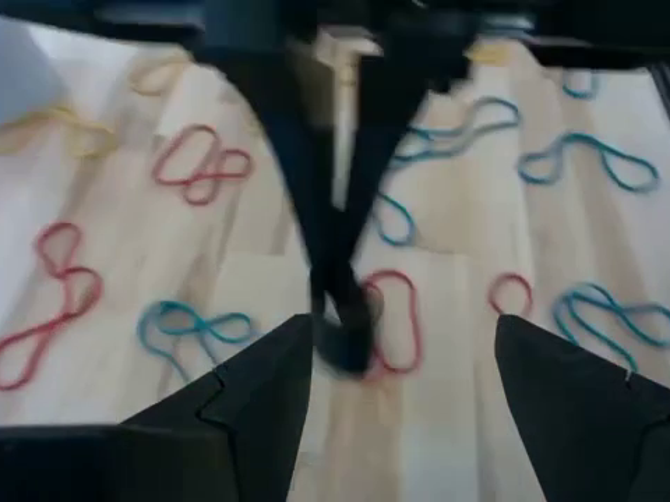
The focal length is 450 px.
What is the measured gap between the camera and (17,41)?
0.385 m

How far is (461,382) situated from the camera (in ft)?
0.888

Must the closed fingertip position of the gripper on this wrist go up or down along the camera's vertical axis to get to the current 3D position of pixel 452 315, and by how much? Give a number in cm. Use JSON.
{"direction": "down", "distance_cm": 2.3}

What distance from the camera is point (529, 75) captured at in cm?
42.0

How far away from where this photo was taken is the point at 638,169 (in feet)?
1.157

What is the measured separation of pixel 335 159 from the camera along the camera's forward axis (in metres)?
0.155

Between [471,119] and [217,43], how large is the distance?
0.318 metres

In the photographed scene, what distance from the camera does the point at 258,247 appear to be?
0.330 m

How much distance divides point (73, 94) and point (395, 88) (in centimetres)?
41.5

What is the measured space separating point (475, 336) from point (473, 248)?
0.067 metres

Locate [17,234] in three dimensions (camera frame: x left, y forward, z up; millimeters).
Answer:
(233, 346, 12)

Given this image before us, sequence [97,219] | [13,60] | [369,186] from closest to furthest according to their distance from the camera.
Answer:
[369,186] < [97,219] < [13,60]

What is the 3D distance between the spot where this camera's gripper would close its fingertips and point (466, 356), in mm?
188

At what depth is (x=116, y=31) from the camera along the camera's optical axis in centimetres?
16.6

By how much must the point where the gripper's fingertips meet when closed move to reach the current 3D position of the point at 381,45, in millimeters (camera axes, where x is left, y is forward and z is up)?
(5, 8, 73)

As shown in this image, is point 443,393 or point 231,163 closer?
point 443,393

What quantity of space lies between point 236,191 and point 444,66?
26.9cm

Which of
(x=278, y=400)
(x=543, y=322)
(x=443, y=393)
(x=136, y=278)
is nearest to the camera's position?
(x=278, y=400)

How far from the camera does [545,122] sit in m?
0.386

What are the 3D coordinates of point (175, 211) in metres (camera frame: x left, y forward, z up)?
(0.120, 0.351, 0.030)

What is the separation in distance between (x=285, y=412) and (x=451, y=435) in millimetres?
205

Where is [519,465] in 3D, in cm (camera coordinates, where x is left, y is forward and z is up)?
(-10.4, 24.4, -12.0)

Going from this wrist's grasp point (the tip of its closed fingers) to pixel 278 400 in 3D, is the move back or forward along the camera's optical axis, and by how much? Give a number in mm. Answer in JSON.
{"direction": "back", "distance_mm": 31}

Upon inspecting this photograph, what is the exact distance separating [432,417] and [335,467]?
6.2 cm

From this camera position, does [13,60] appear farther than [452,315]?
Yes

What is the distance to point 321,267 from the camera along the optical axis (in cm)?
14.9
